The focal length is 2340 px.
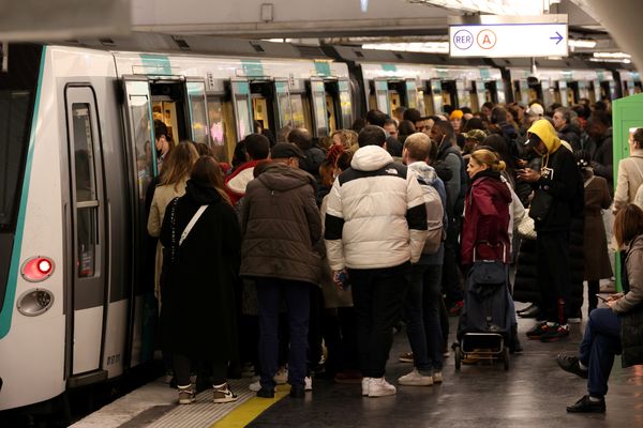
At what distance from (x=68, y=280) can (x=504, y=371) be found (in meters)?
3.95

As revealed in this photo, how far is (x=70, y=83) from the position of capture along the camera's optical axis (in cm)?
1461

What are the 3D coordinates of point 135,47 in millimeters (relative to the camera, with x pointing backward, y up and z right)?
(-18228, 1298, -1448)

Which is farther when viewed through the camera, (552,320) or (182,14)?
(182,14)

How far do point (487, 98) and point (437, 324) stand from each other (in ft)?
102

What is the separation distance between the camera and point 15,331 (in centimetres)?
1369

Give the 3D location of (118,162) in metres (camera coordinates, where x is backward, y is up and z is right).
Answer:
(-15.53, 0.34, -1.35)

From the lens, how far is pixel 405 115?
2526cm

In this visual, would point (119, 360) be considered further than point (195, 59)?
No

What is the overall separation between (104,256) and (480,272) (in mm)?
2966

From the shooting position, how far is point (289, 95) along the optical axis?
84.1 ft

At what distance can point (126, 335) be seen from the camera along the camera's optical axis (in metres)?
15.7

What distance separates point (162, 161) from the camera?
17351 mm

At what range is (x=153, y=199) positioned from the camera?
613 inches

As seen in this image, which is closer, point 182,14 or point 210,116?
point 210,116

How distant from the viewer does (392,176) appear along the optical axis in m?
14.8

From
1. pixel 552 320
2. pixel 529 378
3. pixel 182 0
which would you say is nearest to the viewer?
pixel 529 378

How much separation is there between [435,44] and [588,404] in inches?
2147

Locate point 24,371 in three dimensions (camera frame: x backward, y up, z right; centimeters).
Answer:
(-1377, -93, -175)

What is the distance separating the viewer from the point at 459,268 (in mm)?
23328

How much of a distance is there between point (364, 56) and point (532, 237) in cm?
1551

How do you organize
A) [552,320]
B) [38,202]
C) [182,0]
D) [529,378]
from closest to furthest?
[38,202] → [529,378] → [552,320] → [182,0]

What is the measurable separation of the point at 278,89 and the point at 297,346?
10210 millimetres
